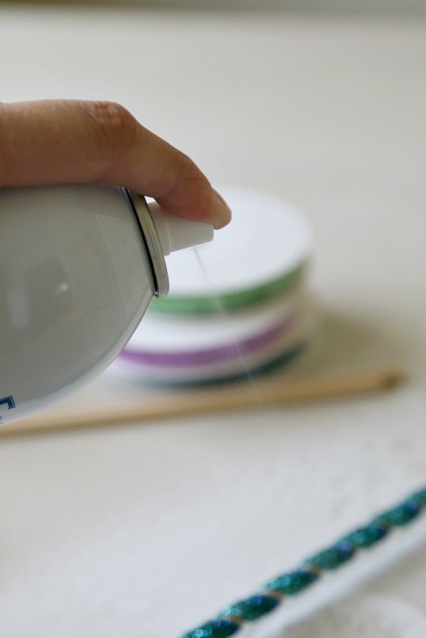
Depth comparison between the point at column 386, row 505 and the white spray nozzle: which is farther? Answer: the point at column 386, row 505
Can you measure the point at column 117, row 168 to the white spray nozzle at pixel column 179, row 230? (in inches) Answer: 1.3 inches
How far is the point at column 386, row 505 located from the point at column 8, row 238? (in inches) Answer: 9.1 inches
